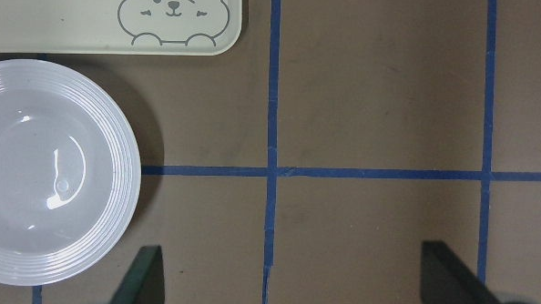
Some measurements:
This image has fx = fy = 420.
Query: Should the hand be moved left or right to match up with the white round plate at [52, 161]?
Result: Left.
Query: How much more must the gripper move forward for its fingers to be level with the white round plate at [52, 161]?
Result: 0.279 m.
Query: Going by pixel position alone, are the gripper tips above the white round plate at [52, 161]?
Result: No.
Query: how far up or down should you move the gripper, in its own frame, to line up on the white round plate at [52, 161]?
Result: Down: 0.038 m.
